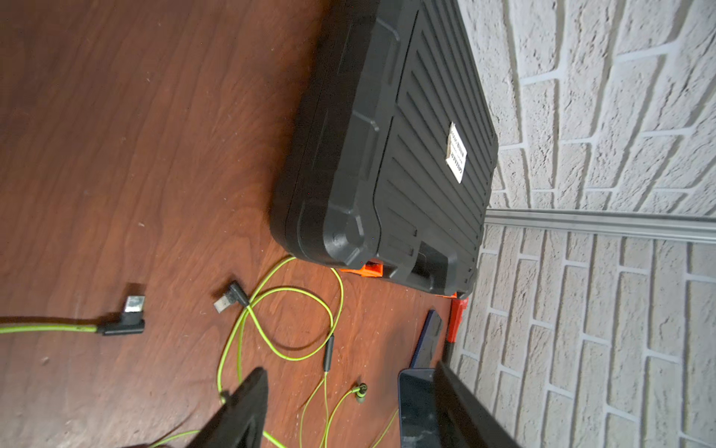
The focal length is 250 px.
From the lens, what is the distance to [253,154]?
0.19 metres

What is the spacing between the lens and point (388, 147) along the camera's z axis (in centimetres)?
18.6

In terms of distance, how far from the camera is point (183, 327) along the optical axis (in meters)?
0.17

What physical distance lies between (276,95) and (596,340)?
2.422 ft

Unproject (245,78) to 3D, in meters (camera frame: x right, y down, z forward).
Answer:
(-0.078, -0.103, 0.182)

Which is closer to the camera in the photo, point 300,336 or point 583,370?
point 300,336

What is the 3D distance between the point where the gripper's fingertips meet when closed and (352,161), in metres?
0.11

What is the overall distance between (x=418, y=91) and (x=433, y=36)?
5.3 centimetres

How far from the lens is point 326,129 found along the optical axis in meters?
0.17

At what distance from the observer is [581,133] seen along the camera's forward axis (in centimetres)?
40.4

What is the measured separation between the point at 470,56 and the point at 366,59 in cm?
20.5

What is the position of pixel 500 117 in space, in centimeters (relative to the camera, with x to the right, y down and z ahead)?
(24.9, -17.9, 42.2)

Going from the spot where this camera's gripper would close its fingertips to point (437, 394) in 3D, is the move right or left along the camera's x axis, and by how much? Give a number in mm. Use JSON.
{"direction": "right", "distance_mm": 30}

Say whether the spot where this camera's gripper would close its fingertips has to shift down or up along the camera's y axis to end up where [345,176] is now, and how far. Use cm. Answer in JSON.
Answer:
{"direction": "up", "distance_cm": 8.2}

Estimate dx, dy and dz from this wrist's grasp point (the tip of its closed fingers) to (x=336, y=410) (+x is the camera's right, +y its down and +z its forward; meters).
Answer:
(-0.019, 0.148, 0.200)

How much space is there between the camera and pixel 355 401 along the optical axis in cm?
32.6

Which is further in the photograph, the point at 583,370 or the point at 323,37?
the point at 583,370

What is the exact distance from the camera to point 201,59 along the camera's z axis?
0.525 ft

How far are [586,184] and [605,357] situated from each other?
0.33 metres

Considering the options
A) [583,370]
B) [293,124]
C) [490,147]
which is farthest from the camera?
[583,370]

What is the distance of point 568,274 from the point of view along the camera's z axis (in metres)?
0.59

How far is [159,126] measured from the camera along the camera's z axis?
14.6cm

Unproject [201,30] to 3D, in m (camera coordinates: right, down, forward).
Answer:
(-0.096, -0.118, 0.158)

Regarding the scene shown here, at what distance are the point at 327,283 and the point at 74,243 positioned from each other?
18.4 cm

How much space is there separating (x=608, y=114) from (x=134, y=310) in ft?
1.88

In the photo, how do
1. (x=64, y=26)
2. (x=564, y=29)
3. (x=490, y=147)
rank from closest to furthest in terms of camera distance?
(x=64, y=26), (x=564, y=29), (x=490, y=147)

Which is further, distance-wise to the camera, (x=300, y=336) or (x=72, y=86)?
(x=300, y=336)
